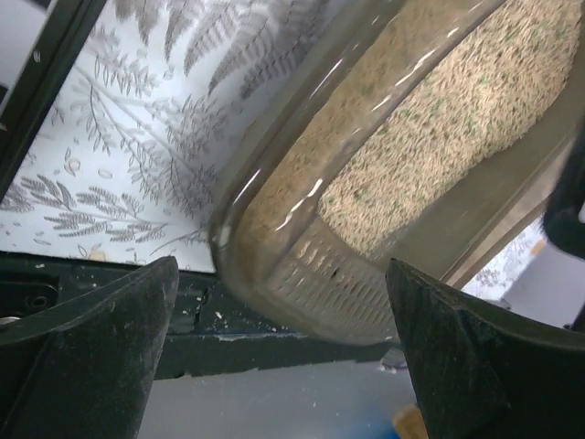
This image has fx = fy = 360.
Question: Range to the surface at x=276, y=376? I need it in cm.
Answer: 42.8

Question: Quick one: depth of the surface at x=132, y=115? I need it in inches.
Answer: 7.9

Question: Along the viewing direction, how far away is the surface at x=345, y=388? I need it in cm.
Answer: 54.9

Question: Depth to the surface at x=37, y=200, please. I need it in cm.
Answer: 20.0

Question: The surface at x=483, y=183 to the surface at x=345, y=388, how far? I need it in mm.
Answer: 365

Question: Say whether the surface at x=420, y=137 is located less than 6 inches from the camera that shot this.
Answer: no

